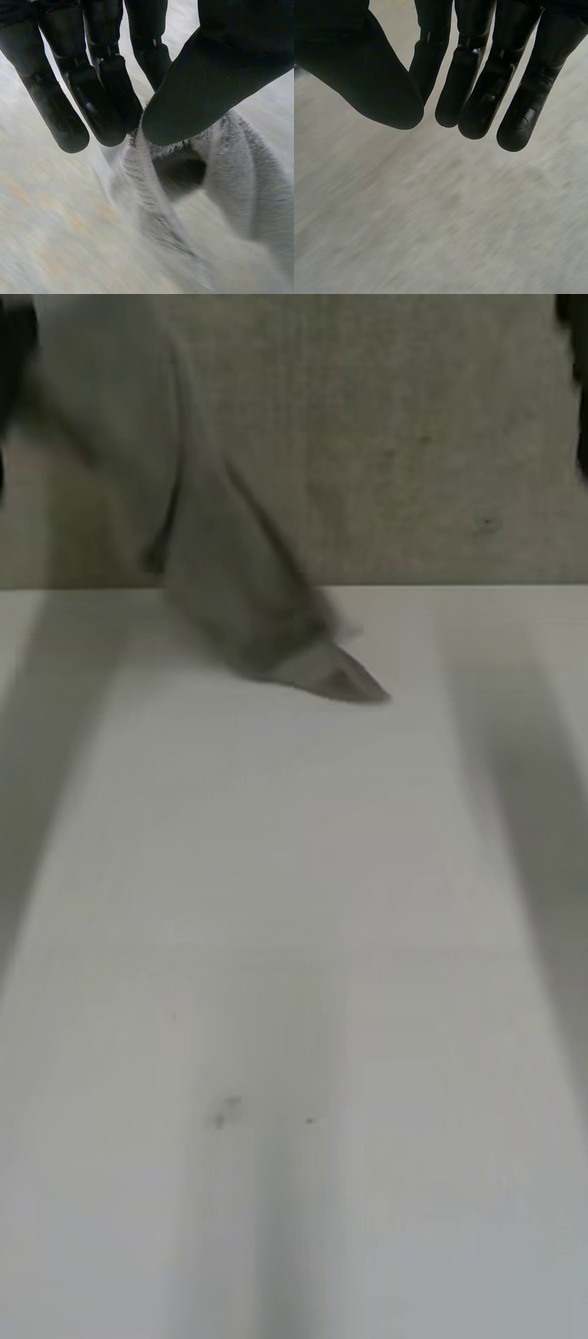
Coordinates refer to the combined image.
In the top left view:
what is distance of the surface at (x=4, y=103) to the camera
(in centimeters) approx. 59.0 cm
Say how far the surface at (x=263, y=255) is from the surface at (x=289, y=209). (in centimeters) approx. 10.9 cm
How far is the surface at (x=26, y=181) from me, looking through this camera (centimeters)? approx. 53.2 cm
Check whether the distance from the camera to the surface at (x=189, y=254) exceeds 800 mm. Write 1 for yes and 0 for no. 0
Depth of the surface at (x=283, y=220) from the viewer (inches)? approx. 19.3 in
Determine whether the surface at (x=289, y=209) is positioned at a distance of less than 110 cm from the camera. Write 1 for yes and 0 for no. 1
